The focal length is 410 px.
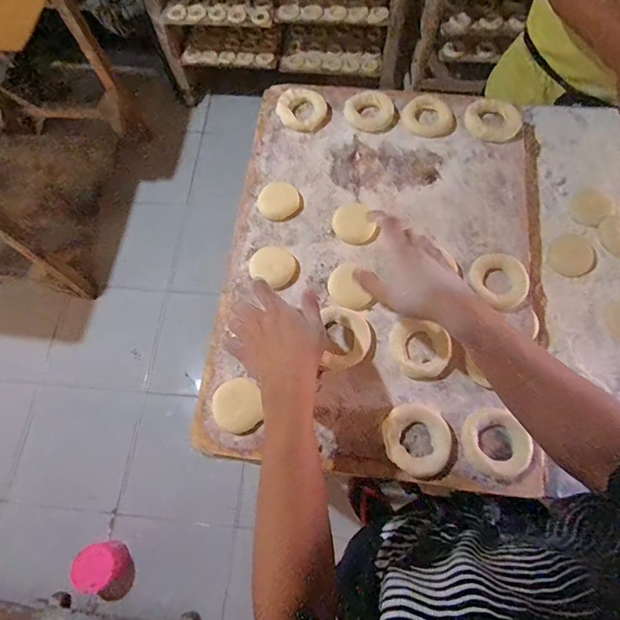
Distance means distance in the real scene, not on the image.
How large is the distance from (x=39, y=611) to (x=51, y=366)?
2.623 ft

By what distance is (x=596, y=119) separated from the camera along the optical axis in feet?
2.331

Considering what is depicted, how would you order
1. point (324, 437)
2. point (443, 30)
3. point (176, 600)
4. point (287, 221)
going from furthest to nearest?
1. point (443, 30)
2. point (176, 600)
3. point (287, 221)
4. point (324, 437)

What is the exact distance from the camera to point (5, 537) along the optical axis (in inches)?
57.42

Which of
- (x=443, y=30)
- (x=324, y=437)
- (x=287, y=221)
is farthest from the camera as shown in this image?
(x=443, y=30)

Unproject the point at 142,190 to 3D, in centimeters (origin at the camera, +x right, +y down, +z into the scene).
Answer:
(-77.5, -55.5, 190.2)

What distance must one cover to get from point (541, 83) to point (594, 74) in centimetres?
10.2

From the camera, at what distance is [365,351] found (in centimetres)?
54.0

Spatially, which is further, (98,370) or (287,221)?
(98,370)

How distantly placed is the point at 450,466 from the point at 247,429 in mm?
245

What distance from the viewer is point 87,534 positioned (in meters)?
1.587

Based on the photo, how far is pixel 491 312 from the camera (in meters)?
0.411

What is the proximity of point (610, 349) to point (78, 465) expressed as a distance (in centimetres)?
182.8

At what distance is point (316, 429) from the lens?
509mm

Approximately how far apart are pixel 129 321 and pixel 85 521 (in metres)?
0.800

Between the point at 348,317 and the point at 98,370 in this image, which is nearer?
the point at 348,317

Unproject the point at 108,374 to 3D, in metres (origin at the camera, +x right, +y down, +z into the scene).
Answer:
(-0.793, 0.254, 1.615)

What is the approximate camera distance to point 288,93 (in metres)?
0.678

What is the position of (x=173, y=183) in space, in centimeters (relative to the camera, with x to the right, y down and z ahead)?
(-62.8, -58.4, 189.2)

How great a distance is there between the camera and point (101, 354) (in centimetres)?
162.6

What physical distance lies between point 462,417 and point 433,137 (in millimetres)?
433

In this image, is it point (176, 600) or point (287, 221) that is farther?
point (176, 600)

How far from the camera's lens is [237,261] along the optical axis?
1.973ft
